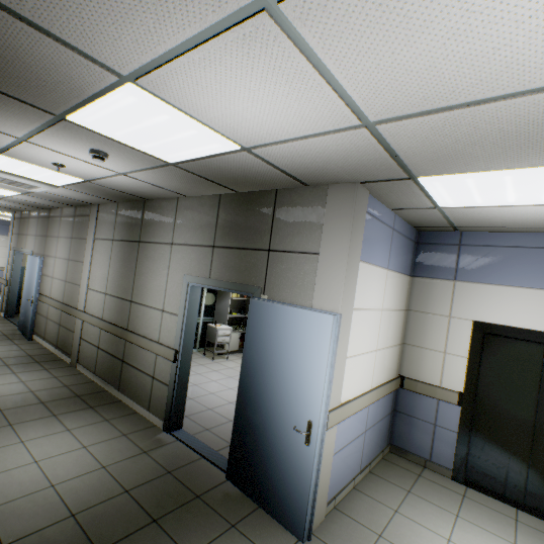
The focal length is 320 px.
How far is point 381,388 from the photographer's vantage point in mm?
4159

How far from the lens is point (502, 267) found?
4.27 metres

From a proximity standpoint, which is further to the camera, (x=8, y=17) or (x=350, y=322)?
(x=350, y=322)

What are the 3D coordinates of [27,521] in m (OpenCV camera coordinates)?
(-2.06, 2.09, 2.59)

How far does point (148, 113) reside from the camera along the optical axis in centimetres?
217

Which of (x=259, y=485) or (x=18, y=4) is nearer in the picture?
(x=18, y=4)

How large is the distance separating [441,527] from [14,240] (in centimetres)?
1215

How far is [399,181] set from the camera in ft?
9.50

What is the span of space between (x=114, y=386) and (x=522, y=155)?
596 cm

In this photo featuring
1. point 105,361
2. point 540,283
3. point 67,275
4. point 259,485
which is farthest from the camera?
point 67,275

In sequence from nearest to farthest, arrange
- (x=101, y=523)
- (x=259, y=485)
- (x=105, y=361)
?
(x=101, y=523)
(x=259, y=485)
(x=105, y=361)

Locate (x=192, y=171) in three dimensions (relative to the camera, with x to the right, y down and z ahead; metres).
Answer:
(-0.83, -1.05, 3.35)

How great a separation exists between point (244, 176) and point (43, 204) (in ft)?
21.5

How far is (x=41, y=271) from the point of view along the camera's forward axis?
7.53 meters

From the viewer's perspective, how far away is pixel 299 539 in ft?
9.34

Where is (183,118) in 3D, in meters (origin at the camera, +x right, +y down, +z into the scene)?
(-0.61, -1.04, 2.19)

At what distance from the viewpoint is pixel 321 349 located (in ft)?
9.56

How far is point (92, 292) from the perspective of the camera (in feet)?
20.2

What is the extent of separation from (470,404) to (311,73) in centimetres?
449

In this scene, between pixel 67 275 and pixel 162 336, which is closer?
pixel 162 336

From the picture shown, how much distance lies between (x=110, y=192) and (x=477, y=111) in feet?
16.0

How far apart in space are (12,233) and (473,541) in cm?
1275

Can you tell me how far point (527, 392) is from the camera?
161 inches
